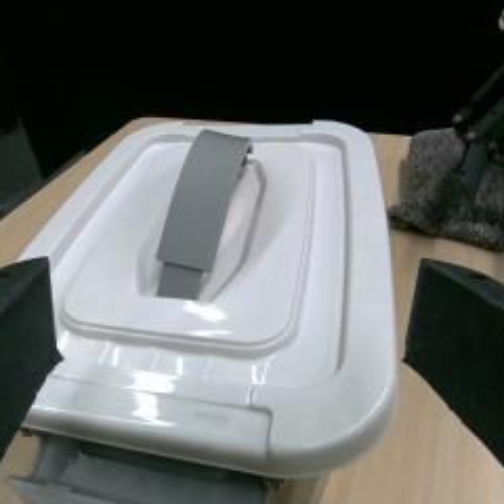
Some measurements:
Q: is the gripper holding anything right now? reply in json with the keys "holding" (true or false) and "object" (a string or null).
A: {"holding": false, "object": null}
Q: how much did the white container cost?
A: i can't tell what it cost from the photo.
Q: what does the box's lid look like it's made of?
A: it looks like it's made of shiny, hard plastic.
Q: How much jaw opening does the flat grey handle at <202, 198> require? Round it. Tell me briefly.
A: The true width of the flat grey handle at <202, 198> is 2 cm.
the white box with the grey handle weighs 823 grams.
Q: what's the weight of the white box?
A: the white box weighs 823 grams.
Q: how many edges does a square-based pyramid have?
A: a square-based pyramid has eight edges.
